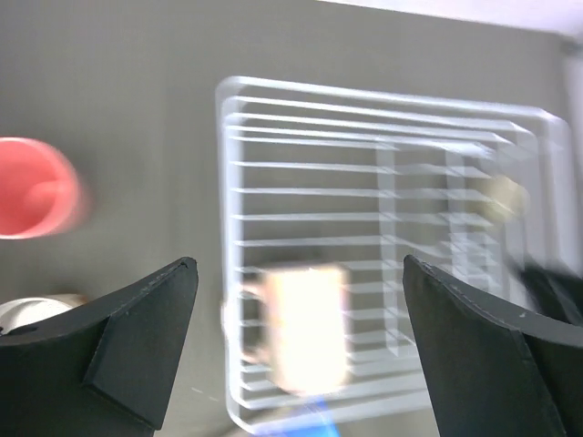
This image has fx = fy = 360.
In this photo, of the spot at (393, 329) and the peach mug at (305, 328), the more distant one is the spot at (393, 329).
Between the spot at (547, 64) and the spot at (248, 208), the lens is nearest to the spot at (248, 208).
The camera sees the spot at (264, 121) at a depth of 17.2in.
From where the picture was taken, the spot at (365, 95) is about 18.9in away.
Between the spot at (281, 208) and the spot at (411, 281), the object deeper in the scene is the spot at (281, 208).
